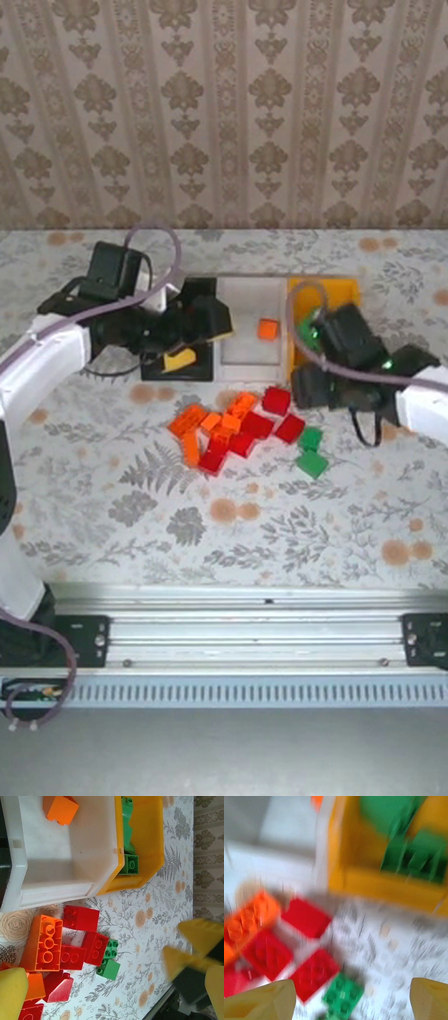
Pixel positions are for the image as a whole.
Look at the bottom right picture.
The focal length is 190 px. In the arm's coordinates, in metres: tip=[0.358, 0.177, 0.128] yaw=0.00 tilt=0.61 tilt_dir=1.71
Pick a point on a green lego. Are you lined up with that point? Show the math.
Green lego: at (341, 994)
Going straight down, the gripper lands at: (361, 964)
Offset right in the image ≈ -0.019 m
Offset up in the image ≈ -0.026 m
Image right, in the arm's axes = (cos(yaw), sin(yaw)) = (cos(0.00), sin(0.00)) = (1.000, 0.000)
Image up, in the arm's axes = (-sin(yaw), cos(yaw)) = (0.000, 1.000)
Move = offset right * image right + offset up * image up = -0.019 * (1.000, 0.000) + (-0.026) * (0.000, 1.000) = (-0.019, -0.026) m
Goal = tip + move = (0.358, 0.177) + (-0.019, -0.026) = (0.339, 0.151) m
Length of the move = sqrt((-0.019)^2 + (-0.026)^2) = 0.032 m
Lined up (within 0.02 m)? 0.032 >= 0.02, so no
